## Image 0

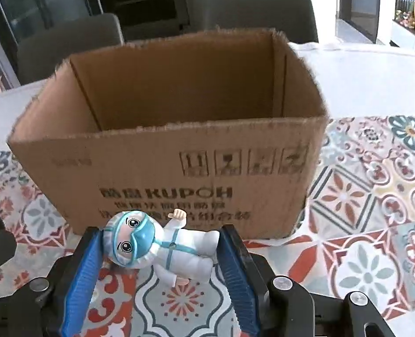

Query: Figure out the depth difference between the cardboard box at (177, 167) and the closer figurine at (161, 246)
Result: 0.070 m.
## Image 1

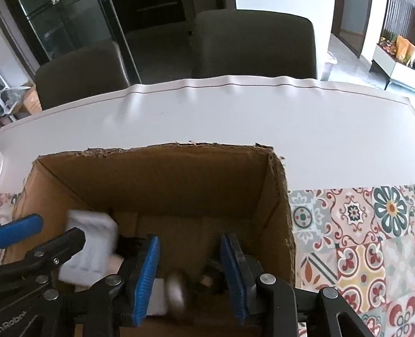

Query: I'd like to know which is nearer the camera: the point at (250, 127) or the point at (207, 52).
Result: The point at (250, 127).
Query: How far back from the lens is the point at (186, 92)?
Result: 0.446 m.
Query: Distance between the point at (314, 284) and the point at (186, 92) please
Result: 0.425 m.
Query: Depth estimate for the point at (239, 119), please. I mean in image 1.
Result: 0.387 m.
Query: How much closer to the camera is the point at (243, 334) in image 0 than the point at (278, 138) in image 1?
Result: 0.153 m.
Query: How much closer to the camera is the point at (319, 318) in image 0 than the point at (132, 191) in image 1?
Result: 0.149 m.
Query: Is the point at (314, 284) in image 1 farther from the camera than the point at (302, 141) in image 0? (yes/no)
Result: Yes.
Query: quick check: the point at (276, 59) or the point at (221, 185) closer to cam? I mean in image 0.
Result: The point at (221, 185).
